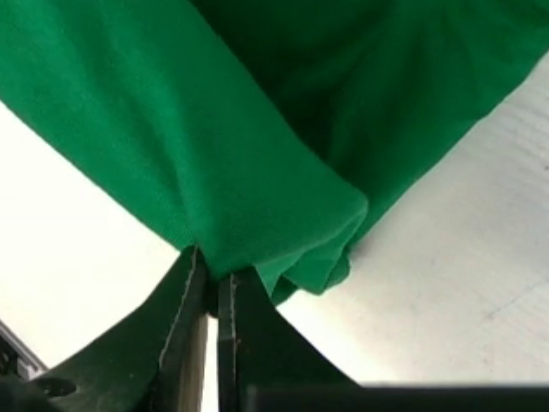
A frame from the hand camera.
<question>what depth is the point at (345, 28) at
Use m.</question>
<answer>About 0.253 meters.</answer>
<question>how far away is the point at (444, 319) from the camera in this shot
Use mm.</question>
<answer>About 284 millimeters.</answer>
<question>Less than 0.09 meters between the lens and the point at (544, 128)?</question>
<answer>No.</answer>
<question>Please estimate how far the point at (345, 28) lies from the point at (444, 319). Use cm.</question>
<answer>About 12.5 centimeters.</answer>
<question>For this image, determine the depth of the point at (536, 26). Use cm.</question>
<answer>About 20.2 centimeters.</answer>
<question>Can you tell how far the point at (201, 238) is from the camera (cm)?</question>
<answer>About 14.3 centimeters.</answer>
